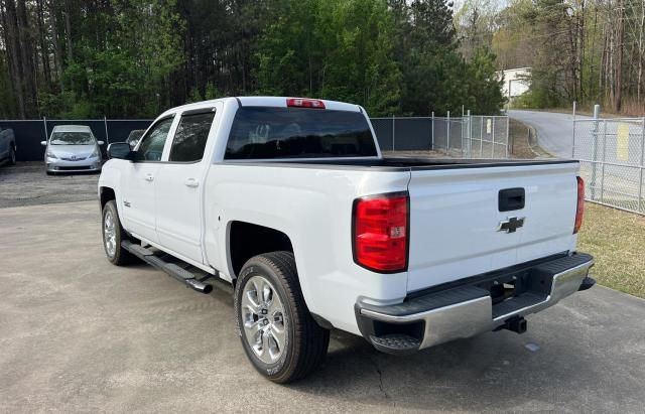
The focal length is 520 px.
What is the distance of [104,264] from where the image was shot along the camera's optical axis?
21.9 feet

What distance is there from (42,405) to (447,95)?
108 feet

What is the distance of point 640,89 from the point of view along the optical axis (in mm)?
44594

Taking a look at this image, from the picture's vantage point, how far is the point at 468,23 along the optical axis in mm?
66000

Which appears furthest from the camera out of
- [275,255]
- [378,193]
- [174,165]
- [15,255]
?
[15,255]

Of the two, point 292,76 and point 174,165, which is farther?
point 292,76

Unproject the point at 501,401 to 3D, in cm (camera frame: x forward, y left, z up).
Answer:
(333, -114, -124)

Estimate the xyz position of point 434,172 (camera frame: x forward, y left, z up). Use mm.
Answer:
(2885, -620, 189)

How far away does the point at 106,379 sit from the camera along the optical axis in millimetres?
3631

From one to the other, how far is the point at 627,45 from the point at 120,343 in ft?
177

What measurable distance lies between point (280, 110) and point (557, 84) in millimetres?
58337

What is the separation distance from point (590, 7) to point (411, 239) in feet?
178

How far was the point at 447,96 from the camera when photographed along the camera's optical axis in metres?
33.5

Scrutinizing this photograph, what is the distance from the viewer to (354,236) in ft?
9.30

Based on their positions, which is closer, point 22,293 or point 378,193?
point 378,193

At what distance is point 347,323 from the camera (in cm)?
297

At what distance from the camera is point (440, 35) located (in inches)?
1657

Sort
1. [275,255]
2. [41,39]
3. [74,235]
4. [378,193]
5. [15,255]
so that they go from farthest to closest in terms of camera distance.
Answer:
[41,39] → [74,235] → [15,255] → [275,255] → [378,193]

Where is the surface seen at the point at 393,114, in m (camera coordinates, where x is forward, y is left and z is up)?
(31.75, -4.32, 5.63)

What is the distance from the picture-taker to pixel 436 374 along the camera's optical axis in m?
3.72

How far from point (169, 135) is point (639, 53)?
164 feet

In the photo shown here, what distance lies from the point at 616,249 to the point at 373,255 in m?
5.93

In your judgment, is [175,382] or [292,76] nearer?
[175,382]
